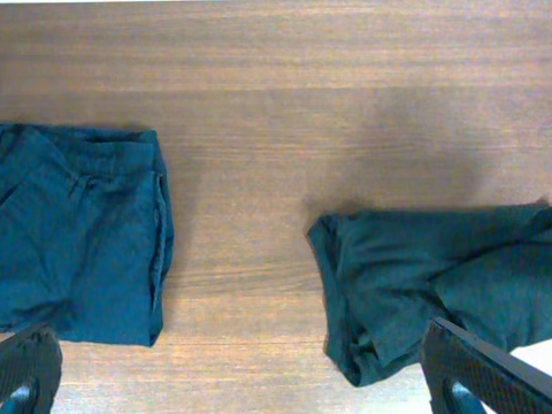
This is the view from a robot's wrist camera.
the surface at column 155, row 329 camera range (mm) = 412
viewer distance to the surface at column 449, row 43 (mm) = 564
camera-nearest of the surface at column 156, row 343 and the surface at column 228, row 117 = surface at column 156, row 343
farther from camera (the surface at column 211, row 32 vs the surface at column 144, row 273) = surface at column 211, row 32
camera-to-surface at column 253, row 156 distance (mm) = 496
estimated 3D distance, the surface at column 155, row 329 to the surface at column 449, row 43 (mm) = 562
